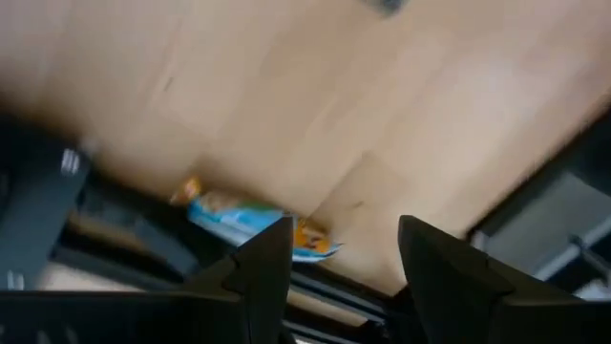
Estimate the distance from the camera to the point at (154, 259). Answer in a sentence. The camera is separated from the point at (154, 259) by 22.2 centimetres.
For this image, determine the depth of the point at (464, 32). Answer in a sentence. Along the camera's viewing axis, the point at (464, 32) is 20.5 centimetres out.
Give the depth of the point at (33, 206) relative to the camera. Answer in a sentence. Measured from the camera, the point at (33, 206) is 17.3 centimetres away.
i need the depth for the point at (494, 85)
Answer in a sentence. From the viewpoint of this photo, the point at (494, 85) is 22.9 centimetres away.
